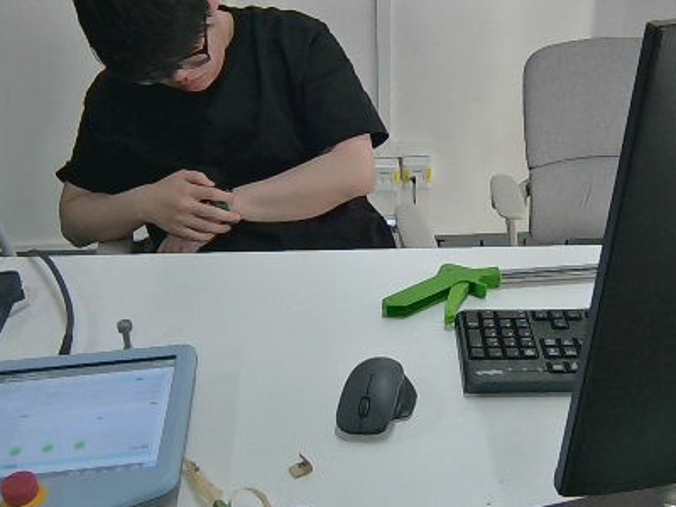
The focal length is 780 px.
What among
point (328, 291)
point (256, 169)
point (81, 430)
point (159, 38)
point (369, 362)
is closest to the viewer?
point (81, 430)

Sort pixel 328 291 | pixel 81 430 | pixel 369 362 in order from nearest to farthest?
pixel 81 430 → pixel 369 362 → pixel 328 291

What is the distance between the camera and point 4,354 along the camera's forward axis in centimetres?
91.4

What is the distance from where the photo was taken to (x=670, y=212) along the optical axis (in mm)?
388

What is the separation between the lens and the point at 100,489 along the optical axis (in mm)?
685

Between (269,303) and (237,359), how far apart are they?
11.6 cm

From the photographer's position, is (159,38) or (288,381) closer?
(288,381)

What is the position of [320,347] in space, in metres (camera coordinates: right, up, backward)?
(-0.020, -0.107, -0.894)

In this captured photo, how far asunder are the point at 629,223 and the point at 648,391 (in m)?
0.127

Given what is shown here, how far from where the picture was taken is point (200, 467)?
0.739m

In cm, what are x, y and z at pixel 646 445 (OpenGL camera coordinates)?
(19.8, -12.4, -48.8)

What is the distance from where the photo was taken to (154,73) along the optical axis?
1.211 meters

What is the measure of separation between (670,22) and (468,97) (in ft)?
6.434

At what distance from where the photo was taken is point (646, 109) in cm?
35.5

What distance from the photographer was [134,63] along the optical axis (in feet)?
3.899

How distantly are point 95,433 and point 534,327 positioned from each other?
0.474 meters

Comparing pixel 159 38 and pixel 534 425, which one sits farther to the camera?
pixel 159 38

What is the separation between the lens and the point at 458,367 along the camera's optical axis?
0.848 m

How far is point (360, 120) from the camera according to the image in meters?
1.314

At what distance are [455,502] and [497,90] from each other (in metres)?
1.745

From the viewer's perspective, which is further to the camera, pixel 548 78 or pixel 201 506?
pixel 548 78

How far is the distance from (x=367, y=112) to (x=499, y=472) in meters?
0.769

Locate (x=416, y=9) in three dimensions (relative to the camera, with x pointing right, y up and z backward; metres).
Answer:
(0.216, 0.671, -2.132)
